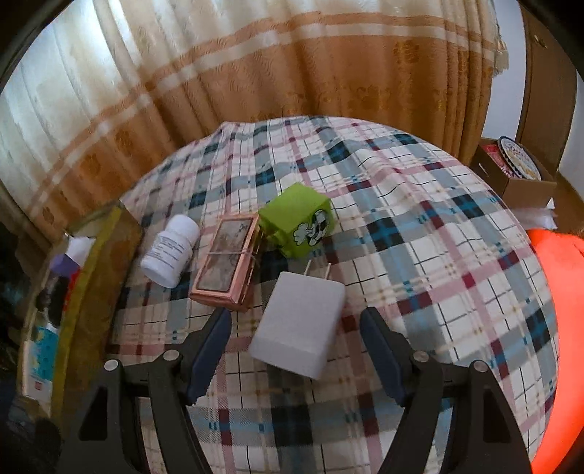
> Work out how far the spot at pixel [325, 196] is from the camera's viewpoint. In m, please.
Approximately 0.142 m.
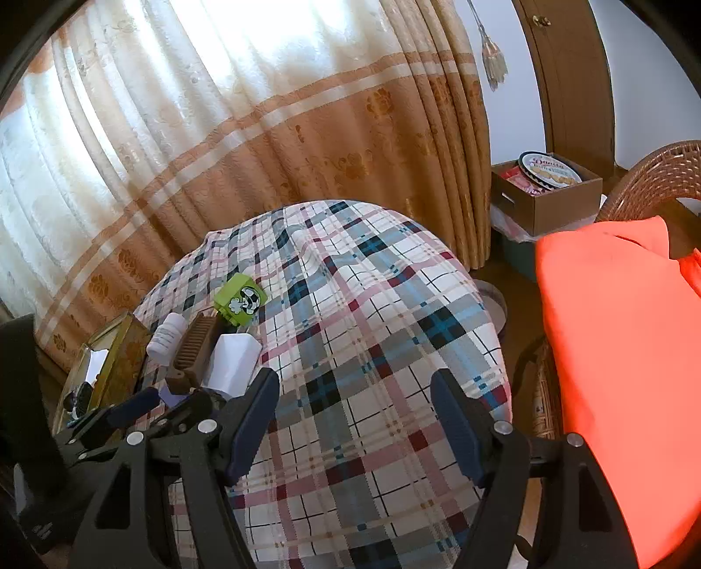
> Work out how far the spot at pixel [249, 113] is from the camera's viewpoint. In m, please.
Approximately 0.443 m.
